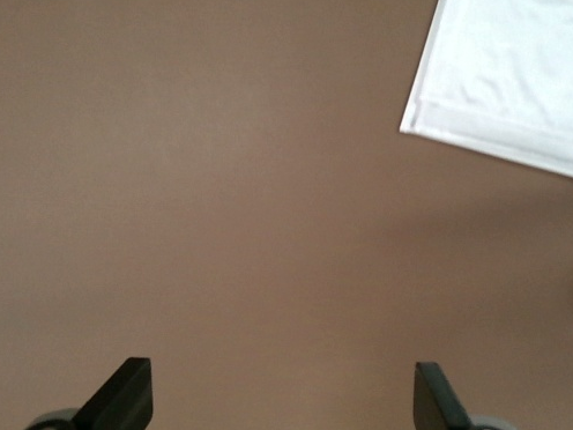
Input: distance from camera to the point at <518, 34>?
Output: 51.2 cm
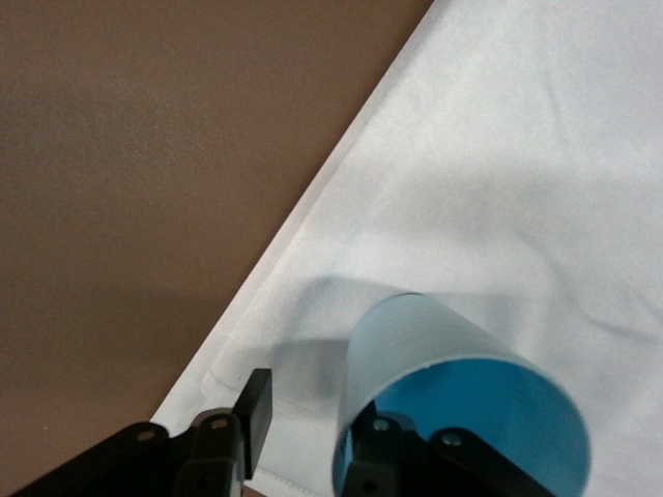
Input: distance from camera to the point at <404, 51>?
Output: 17.1 cm
